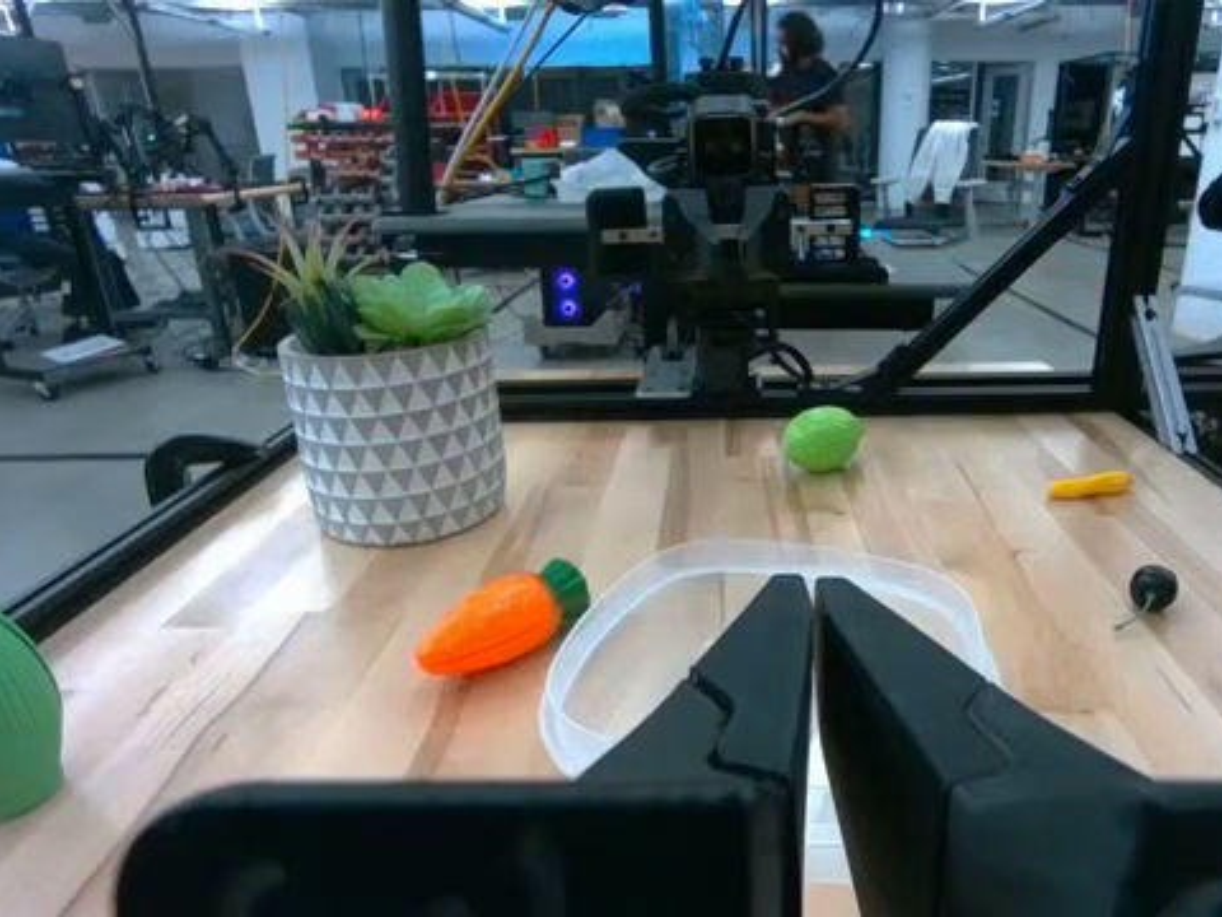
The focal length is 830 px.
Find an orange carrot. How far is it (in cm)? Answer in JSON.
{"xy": [515, 612], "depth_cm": 41.4}
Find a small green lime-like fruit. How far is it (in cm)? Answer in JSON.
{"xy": [826, 431], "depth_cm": 64.4}
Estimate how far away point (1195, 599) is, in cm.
46.4
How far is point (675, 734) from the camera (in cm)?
6.5
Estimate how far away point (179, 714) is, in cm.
37.8
